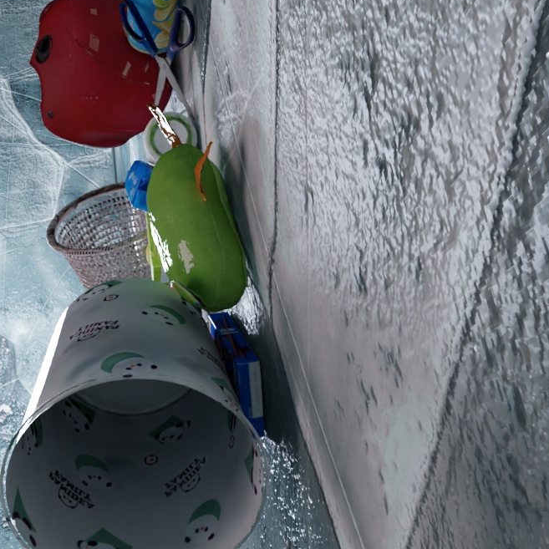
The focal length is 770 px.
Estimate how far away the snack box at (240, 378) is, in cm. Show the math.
Edge pixels: (214, 313), (264, 435)
Actual size ≈ 14.5 cm
Size in the image = √((264 - 214)² + (435 - 313)²) = 132 px
Distance from the camera = focal length · actual size / size in the image = 770 · 14.5 / 132 = 84.6 cm
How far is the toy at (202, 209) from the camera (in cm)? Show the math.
Edge pixels: (159, 108), (210, 312)
Actual size ≈ 22.3 cm
Size in the image = √((210 - 159)² + (312 - 108)²) = 210 px
Distance from the camera = focal length · actual size / size in the image = 770 · 22.3 / 210 = 81.8 cm
